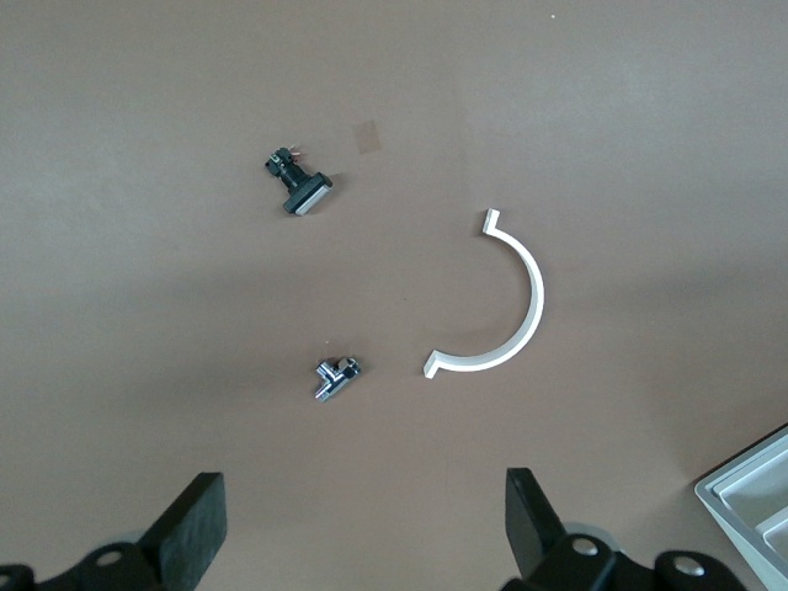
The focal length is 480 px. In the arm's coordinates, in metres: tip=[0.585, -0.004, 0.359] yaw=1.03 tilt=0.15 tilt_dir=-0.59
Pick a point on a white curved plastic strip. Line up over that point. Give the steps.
White curved plastic strip: at (438, 360)
Spot straight below the gripper: (390, 278)
Error right in the image ≈ 0.051 m
Error up in the image ≈ -0.089 m
Image right, in the arm's axes = (cos(yaw), sin(yaw)) = (cos(1.03), sin(1.03)) = (0.515, 0.857)
Image up, in the arm's axes = (-sin(yaw), cos(yaw)) = (-0.857, 0.515)
Move = error right × image right + error up × image up = 0.051 × (0.515, 0.857) + (-0.089) × (-0.857, 0.515) = (0.103, -0.002) m
Target = tip + move = (0.585, -0.004) + (0.103, -0.002) = (0.688, -0.006) m
Distance to move = √(0.103² + (-0.002)²) = 0.103 m
Lined up already (within 0.02 m)? 0.103 ≥ 0.02, so no
